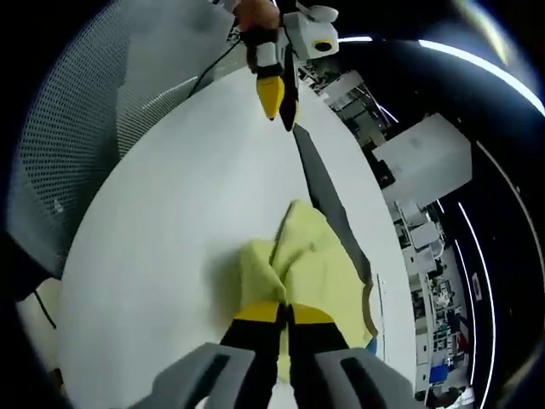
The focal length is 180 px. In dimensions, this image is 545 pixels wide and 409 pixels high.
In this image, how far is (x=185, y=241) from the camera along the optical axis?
13.7 centimetres

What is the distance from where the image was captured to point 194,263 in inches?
5.33

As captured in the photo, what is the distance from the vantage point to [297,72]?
20.2 cm

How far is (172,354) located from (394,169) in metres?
3.03

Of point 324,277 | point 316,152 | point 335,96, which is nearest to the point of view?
point 324,277

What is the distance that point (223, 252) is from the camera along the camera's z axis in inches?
6.31

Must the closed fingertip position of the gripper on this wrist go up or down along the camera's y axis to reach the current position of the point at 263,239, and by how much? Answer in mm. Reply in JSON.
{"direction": "up", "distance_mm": 32}

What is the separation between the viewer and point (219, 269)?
0.15 meters

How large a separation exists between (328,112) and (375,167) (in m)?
1.71

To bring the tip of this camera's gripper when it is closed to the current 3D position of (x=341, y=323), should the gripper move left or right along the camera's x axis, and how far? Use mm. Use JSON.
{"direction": "right", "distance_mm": 78}

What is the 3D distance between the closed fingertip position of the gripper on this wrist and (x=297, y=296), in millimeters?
50

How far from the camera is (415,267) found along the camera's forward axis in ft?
5.54

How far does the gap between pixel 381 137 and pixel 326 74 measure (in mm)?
3106

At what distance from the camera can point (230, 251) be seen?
0.544 ft

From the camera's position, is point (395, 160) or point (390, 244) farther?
point (395, 160)

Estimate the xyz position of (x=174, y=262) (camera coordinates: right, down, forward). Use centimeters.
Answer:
(-8.5, 3.5, 12.3)

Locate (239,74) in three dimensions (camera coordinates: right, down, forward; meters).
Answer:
(-0.122, -0.420, 0.388)

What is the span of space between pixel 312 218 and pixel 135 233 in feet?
0.79

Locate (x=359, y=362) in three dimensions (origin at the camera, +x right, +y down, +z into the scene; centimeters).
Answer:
(3.0, 5.4, 4.7)

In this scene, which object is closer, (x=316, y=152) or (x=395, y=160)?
(x=316, y=152)

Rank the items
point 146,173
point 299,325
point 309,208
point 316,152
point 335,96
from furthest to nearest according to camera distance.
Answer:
point 335,96
point 316,152
point 309,208
point 146,173
point 299,325

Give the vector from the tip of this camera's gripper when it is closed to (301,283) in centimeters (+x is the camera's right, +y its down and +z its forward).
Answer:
(0.9, 1.3, 5.4)

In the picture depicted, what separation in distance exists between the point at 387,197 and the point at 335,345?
2930 millimetres

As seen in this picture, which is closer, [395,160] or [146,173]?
[146,173]

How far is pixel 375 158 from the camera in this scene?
8.288 feet

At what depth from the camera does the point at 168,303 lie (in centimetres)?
10.4

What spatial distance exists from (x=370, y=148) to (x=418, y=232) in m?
1.80
